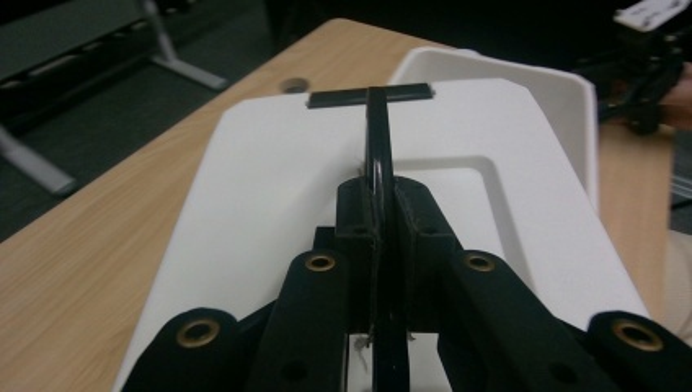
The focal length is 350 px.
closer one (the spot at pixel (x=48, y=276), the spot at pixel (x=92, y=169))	the spot at pixel (x=48, y=276)
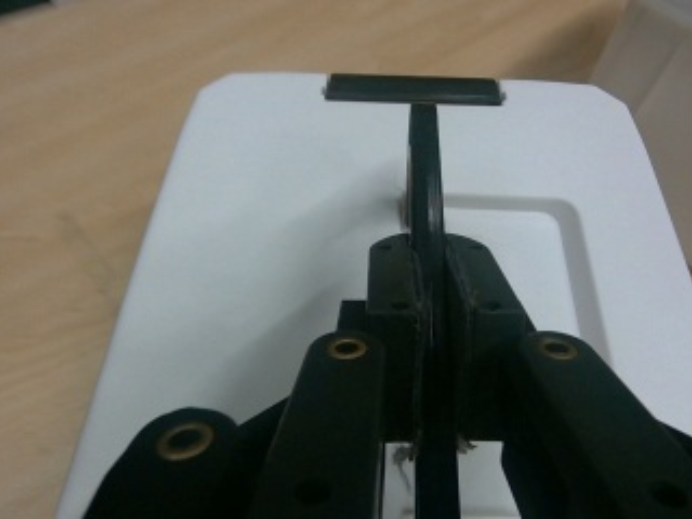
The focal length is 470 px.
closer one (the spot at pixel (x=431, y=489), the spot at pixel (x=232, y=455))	the spot at pixel (x=232, y=455)
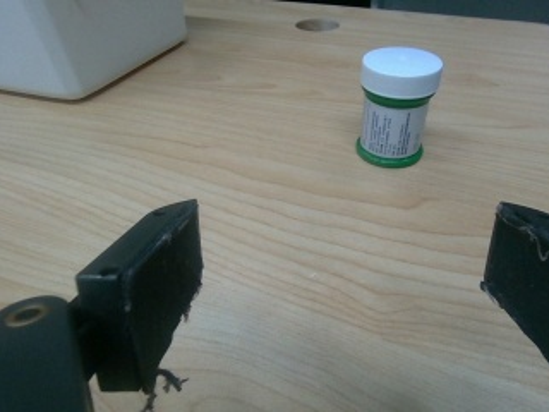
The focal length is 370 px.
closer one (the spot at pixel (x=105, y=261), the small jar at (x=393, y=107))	the spot at pixel (x=105, y=261)
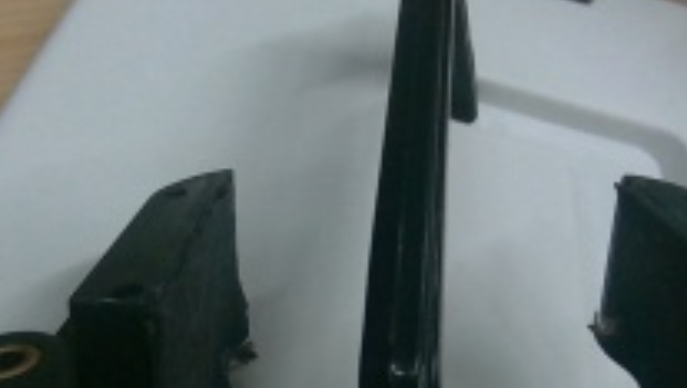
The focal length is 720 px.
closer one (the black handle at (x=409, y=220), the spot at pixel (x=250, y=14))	the black handle at (x=409, y=220)
